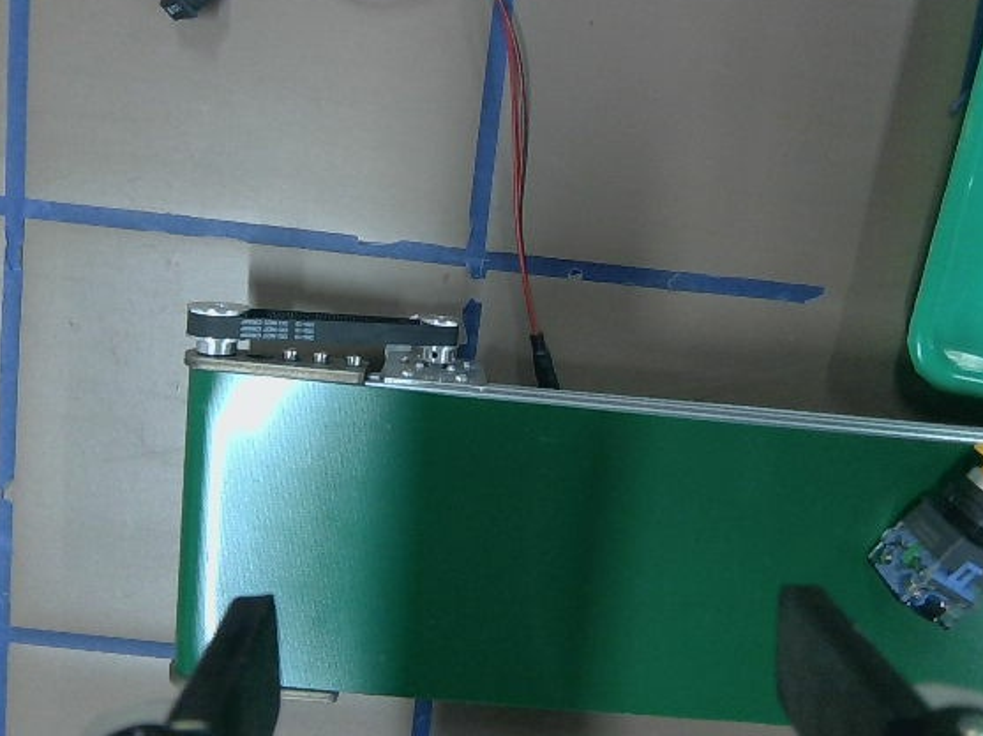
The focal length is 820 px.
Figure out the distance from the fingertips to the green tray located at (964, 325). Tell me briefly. Measured from the fingertips, the green tray located at (964, 325) is 37.6 centimeters away.
